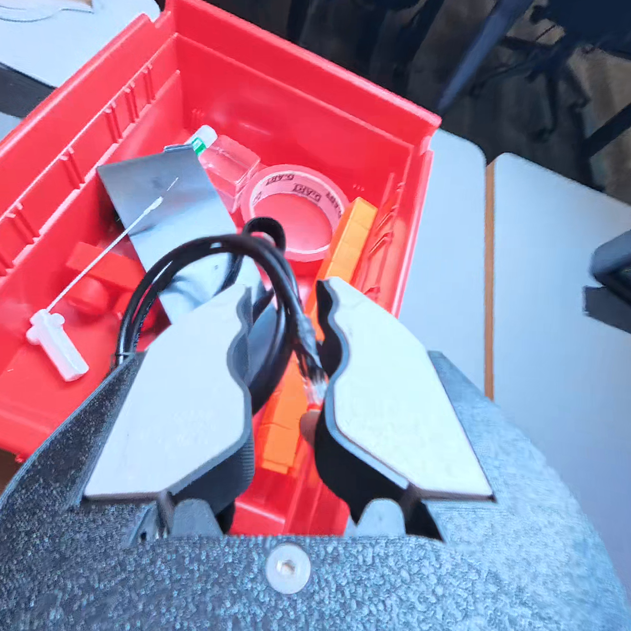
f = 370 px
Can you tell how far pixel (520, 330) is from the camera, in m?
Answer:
Pixel (520, 330) sits about 0.358 meters away.
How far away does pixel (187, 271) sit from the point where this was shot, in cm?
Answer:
23.0 centimeters, roughly.
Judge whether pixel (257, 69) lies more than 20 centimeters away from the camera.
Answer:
Yes
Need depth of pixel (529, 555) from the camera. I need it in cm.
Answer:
5.7 centimeters from the camera.
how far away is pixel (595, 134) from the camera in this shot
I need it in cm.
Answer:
Somewhere near 186.4 centimeters.
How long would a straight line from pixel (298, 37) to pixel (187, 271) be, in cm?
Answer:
Straight line: 122.9 centimeters.
